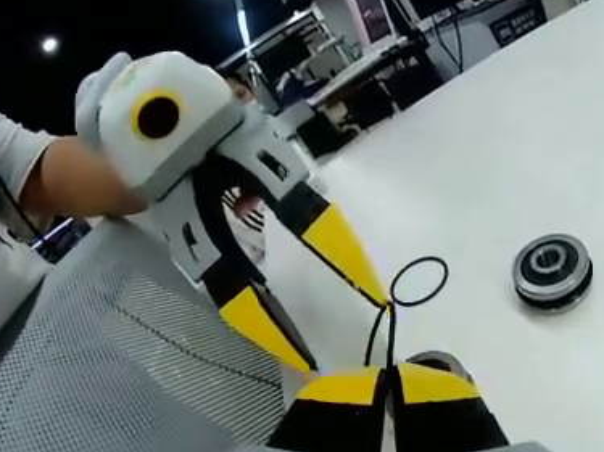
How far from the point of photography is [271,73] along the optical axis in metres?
3.488

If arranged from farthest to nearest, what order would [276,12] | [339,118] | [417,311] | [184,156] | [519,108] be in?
1. [276,12]
2. [339,118]
3. [519,108]
4. [417,311]
5. [184,156]

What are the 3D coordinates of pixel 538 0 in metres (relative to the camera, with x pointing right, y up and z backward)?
(1.429, 1.460, -1.427)

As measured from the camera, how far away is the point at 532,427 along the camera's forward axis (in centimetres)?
9.7

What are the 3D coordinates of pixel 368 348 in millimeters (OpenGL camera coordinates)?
(36, -72, -188)

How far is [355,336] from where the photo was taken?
0.219 metres

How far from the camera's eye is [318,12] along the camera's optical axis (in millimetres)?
4539

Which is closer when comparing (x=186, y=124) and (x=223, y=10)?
(x=186, y=124)

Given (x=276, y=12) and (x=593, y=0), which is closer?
(x=593, y=0)

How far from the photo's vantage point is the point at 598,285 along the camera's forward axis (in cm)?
11.8

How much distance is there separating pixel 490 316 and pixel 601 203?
103 millimetres

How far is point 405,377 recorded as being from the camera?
0.095m

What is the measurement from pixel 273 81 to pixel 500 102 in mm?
3634

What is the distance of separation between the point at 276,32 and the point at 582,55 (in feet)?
17.504

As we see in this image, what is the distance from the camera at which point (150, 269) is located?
0.980 ft

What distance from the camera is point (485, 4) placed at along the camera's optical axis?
168.6 cm

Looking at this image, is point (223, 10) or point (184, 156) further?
point (223, 10)

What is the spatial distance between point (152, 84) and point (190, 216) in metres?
0.071

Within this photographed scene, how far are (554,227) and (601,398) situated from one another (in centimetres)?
11.6

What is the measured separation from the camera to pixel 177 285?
30.2cm

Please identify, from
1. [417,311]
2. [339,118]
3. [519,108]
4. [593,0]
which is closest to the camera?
[417,311]

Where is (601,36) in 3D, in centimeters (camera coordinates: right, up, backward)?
(45.0, 30.1, -31.3)

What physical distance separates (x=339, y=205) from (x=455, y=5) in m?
2.616
